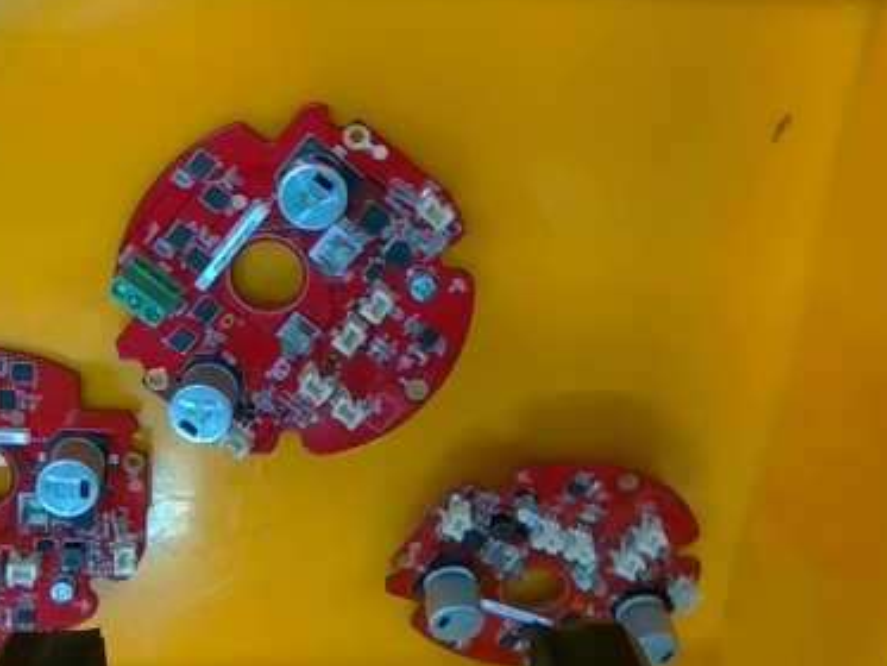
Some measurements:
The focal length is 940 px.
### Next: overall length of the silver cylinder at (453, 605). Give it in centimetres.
2.3 cm

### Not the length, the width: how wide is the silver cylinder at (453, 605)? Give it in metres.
0.015 m

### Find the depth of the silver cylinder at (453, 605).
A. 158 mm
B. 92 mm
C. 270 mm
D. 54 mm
C.

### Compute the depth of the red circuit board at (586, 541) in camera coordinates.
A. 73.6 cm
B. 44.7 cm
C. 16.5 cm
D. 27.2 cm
D.

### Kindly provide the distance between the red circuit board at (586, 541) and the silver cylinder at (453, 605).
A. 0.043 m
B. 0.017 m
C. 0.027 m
A.

